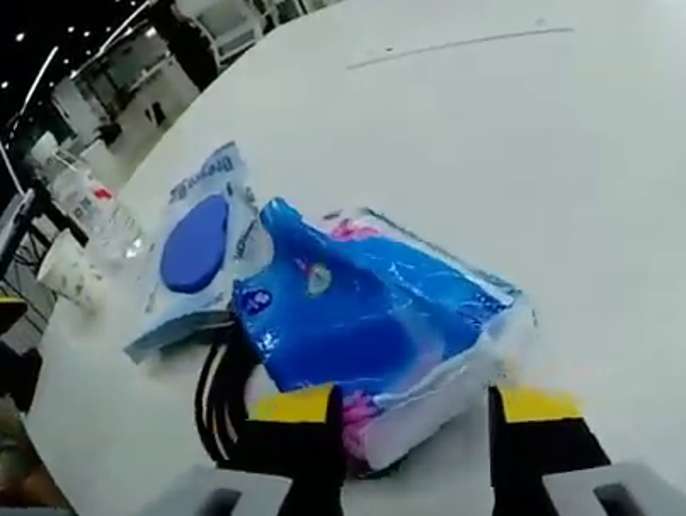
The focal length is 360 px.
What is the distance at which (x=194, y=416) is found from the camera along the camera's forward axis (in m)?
0.17

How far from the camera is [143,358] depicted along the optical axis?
0.728ft

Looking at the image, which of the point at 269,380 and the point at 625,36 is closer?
the point at 269,380

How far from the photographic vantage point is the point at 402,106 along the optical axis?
0.30 metres

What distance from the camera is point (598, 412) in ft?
0.34

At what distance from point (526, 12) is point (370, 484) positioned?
1.697 ft

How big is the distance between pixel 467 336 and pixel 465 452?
0.177 feet

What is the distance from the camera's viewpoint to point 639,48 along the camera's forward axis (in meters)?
0.21

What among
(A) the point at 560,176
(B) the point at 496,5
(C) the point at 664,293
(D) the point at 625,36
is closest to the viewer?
(C) the point at 664,293

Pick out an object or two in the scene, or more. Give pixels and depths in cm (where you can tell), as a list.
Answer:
- bottle (94, 208)
- blue tissue pack (375, 310): 12.9 cm
- white round table (681, 174): 13.4 cm

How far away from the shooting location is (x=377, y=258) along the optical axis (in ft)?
0.46

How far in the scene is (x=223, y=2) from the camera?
85.82 inches

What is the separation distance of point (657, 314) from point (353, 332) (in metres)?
0.13

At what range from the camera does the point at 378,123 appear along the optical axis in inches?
11.57

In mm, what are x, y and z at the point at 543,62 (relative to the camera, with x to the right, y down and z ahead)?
(177, -181, 257)

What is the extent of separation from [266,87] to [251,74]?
15.7cm

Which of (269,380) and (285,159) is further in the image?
(285,159)

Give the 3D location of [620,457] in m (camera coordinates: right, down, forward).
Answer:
(0.096, 0.077, 0.088)
